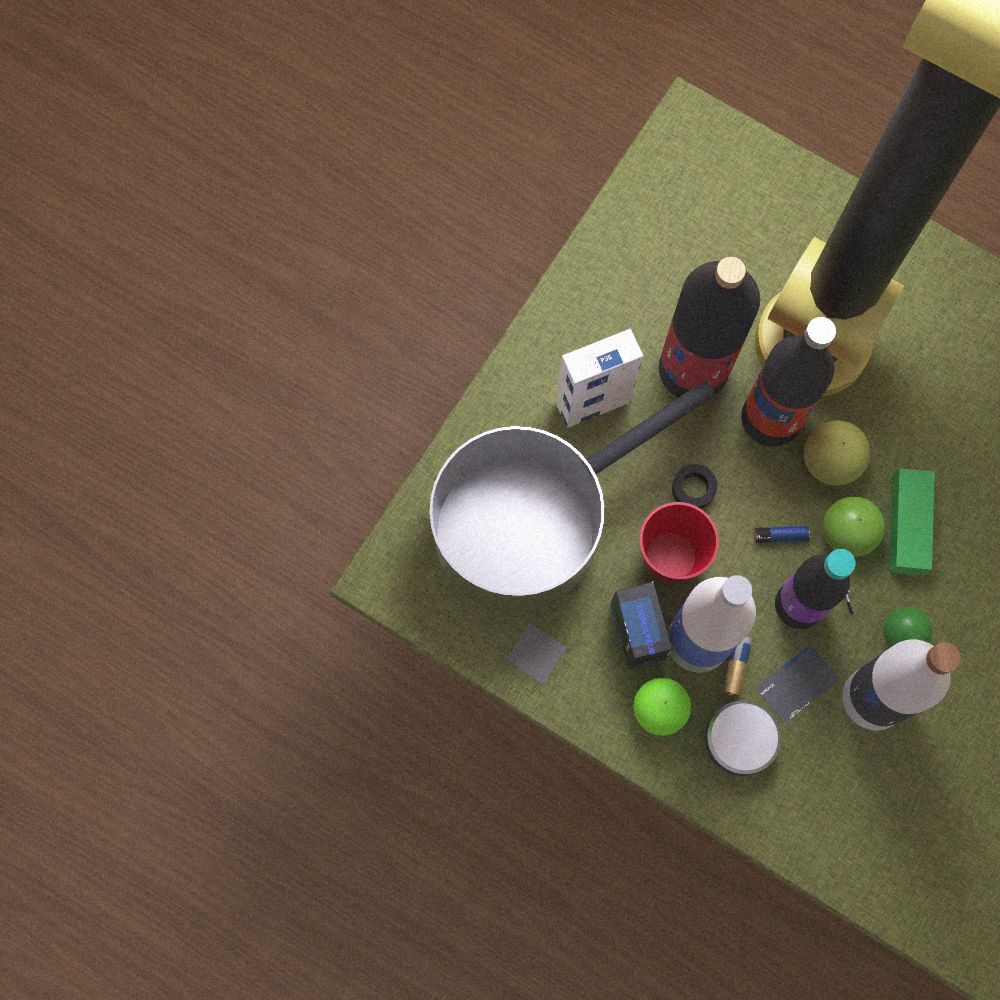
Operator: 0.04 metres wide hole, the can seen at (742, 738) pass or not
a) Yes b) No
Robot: b
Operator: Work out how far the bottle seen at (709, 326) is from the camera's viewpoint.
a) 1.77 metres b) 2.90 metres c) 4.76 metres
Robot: a
